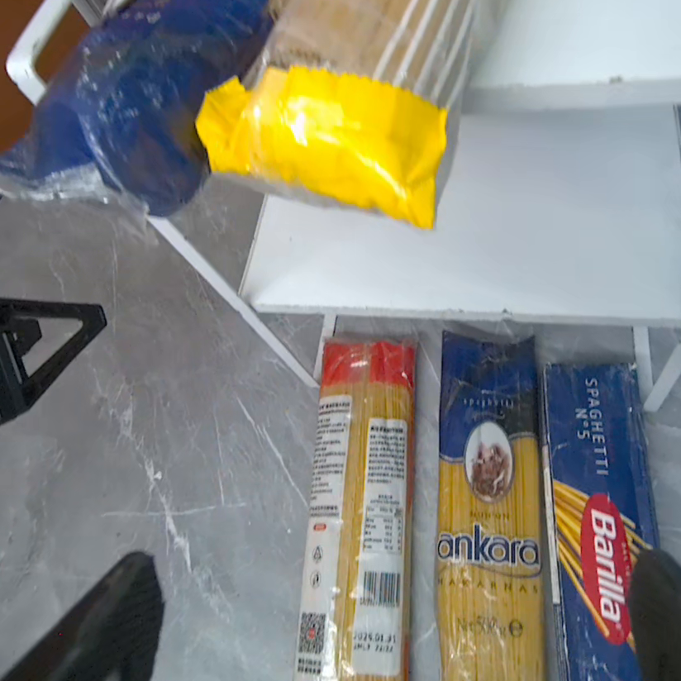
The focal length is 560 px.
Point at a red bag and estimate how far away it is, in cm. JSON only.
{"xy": [367, 510], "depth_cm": 42.9}
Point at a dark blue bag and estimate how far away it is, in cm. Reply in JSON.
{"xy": [597, 433], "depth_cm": 41.8}
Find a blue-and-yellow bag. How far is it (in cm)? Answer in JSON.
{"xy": [489, 554], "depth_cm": 40.0}
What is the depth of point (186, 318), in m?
0.581
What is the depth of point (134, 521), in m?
0.491
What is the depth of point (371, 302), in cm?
36.0
